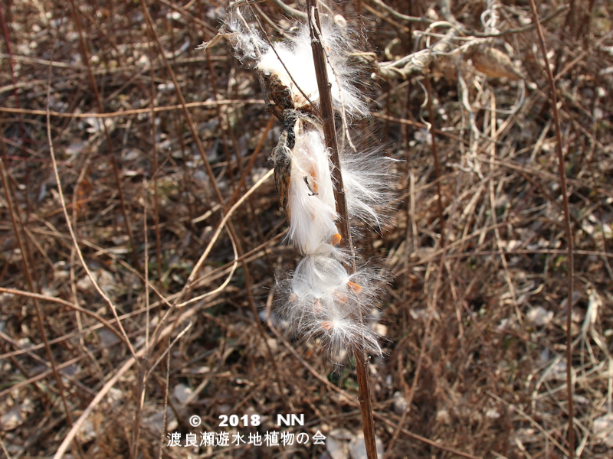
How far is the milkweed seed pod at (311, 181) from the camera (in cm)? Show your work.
Opposite edges: (306, 22), (373, 354)
True size ~ 19.3 cm
Size in pixels = sqrt((373 - 306)**2 + (354 - 22)**2) = 339 px
Focal length ~ 750 px
Distance = focal length * true size / size in pixels = 750 * 19.3 / 339 = 42.7 cm
